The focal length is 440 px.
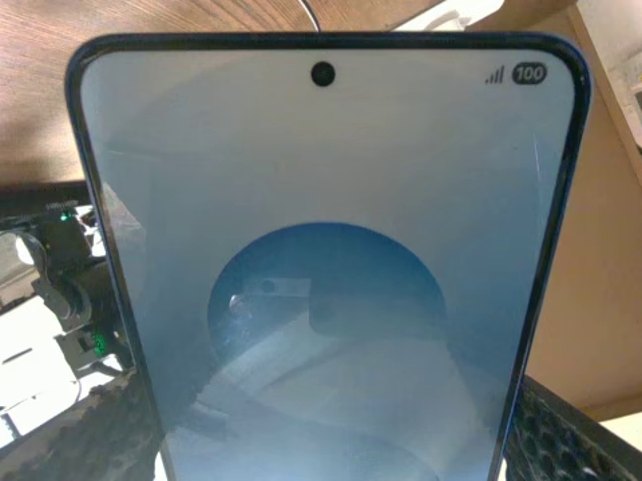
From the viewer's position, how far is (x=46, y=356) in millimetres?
522

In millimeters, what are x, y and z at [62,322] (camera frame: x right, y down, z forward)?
(-287, 92, 492)

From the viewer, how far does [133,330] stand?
80 millimetres

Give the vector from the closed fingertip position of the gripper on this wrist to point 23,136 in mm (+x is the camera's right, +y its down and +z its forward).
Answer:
(-248, -119, 270)

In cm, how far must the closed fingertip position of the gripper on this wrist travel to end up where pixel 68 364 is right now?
50.7

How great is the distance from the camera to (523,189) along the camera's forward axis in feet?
0.214

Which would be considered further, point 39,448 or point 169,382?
point 169,382

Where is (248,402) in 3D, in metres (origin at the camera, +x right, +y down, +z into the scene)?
(-0.014, 0.032, 0.085)

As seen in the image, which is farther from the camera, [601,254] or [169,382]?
[601,254]

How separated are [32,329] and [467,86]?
1.980 ft

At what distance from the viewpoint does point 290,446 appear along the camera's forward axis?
0.298ft

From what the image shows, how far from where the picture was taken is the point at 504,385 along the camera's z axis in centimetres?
8.1

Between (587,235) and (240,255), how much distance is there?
94.4 centimetres

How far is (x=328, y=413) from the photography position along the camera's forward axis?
8.6 centimetres

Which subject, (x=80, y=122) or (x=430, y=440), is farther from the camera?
(x=430, y=440)

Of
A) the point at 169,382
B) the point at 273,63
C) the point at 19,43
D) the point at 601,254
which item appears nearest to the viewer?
the point at 273,63

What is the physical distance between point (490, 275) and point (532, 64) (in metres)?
0.033

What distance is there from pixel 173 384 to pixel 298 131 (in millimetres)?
55

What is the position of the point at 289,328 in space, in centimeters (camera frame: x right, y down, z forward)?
(-0.5, 1.6, 7.7)

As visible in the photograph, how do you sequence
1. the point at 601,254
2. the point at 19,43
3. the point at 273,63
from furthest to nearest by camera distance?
the point at 601,254 > the point at 19,43 > the point at 273,63

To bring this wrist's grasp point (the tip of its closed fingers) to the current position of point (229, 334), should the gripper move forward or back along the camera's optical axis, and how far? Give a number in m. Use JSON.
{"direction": "back", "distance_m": 0.017}

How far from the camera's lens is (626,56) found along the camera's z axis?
27.04 inches

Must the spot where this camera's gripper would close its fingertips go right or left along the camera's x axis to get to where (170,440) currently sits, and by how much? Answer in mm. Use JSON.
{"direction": "left", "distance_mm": 35}

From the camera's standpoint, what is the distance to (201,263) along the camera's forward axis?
2.87 inches

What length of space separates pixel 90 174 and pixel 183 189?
0.015 metres

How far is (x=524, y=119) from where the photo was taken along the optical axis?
0.201 ft

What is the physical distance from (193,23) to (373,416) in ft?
1.026
